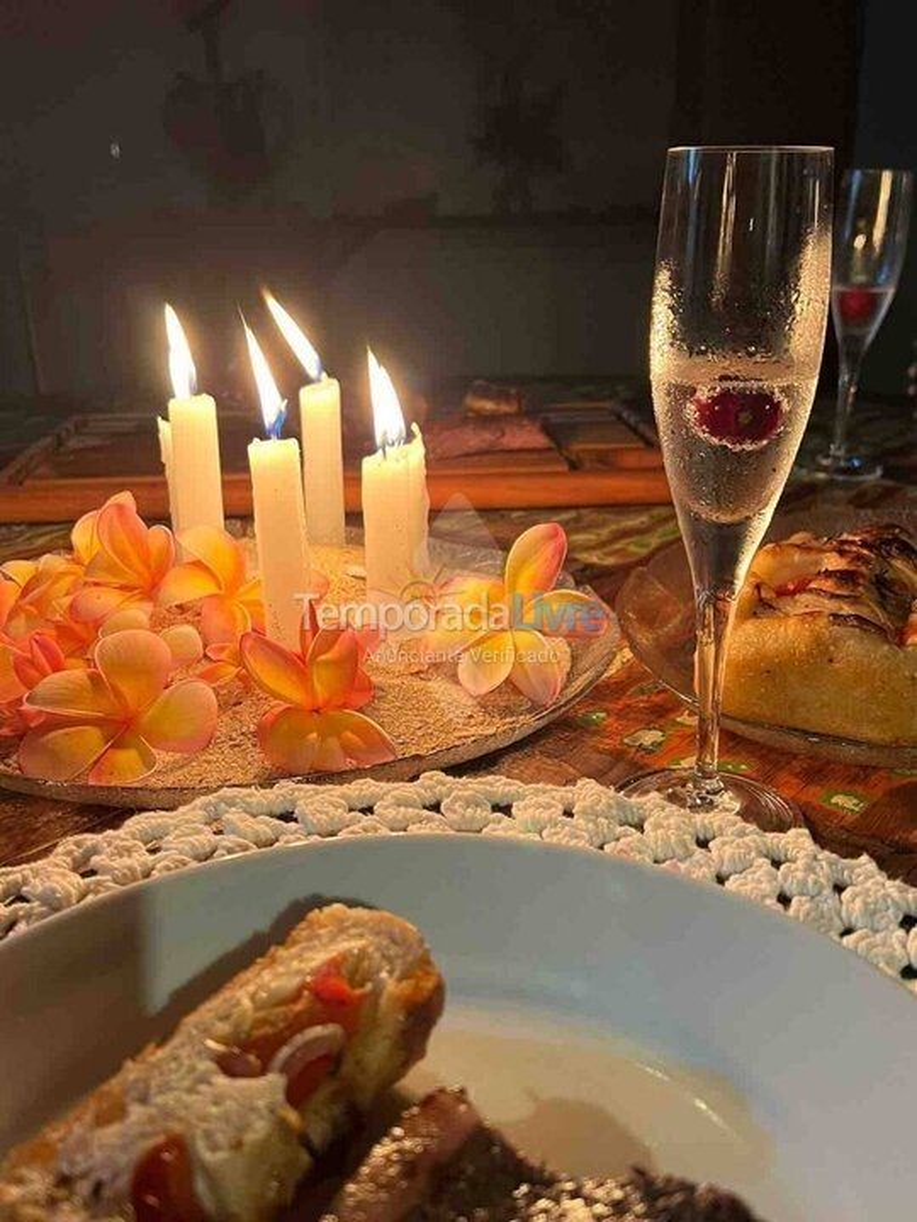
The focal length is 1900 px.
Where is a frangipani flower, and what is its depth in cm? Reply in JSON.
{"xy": [116, 713], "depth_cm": 63.5}
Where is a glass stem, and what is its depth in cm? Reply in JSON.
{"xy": [710, 688], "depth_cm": 62.3}
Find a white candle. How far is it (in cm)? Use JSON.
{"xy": [279, 513], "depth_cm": 71.8}
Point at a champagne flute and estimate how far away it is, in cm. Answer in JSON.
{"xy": [736, 392], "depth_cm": 57.8}
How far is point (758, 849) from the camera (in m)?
0.566
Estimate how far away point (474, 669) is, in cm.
68.6
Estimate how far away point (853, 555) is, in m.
0.721
